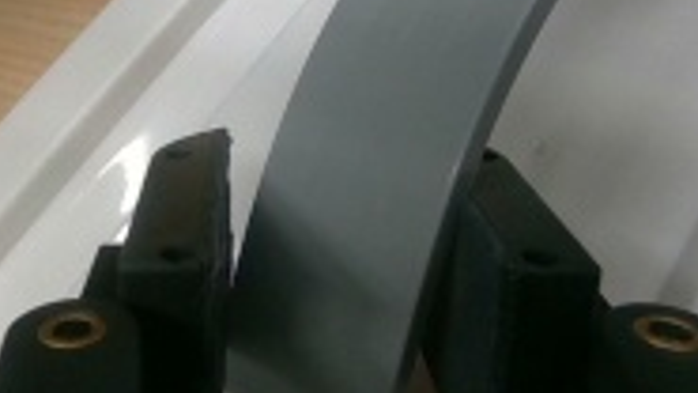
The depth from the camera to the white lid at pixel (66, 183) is 16.5 cm.
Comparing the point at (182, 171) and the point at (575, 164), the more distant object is the point at (575, 164).
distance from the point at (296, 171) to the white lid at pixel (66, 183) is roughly 8.9 cm
